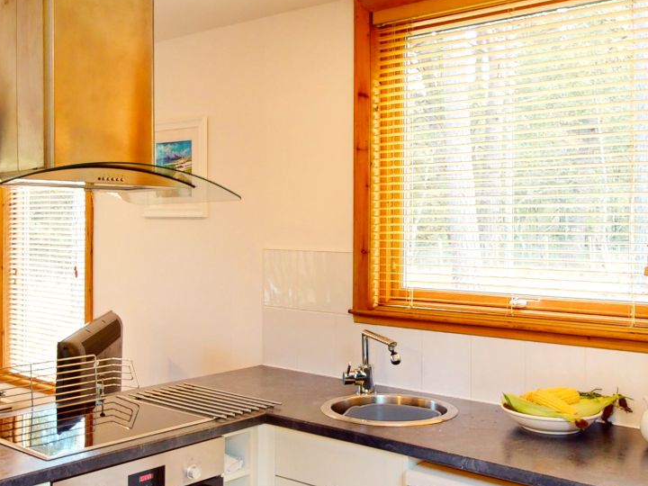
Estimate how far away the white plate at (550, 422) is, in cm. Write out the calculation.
Edges: (499, 406), (601, 416)
Real size ~ 28.9 cm
Size in pixels = sqrt((601 - 499)**2 + (416 - 406)**2) = 102 px
Focal length ~ 720 px
Depth = focal length * real size / size in pixels = 720 * 28.9 / 102 = 204.0 cm
